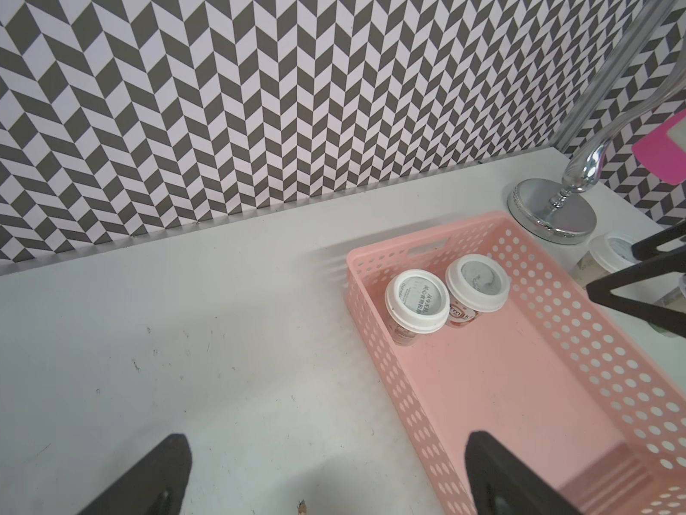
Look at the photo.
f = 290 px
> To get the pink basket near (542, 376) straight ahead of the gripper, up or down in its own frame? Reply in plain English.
It's down.
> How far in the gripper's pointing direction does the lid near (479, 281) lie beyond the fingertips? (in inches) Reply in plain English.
The lid near (479, 281) is 9.9 inches ahead.
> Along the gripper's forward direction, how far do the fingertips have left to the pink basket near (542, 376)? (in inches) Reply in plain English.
8.2 inches more.
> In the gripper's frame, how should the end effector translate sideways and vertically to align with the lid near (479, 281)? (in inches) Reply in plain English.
Move 8.1 inches to the right and 3.2 inches down.
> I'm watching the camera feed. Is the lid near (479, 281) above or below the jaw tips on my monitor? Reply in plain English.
The lid near (479, 281) appears above the jaw tips in the image.
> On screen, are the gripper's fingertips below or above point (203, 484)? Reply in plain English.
In the photo, the gripper's fingertips are above point (203, 484).
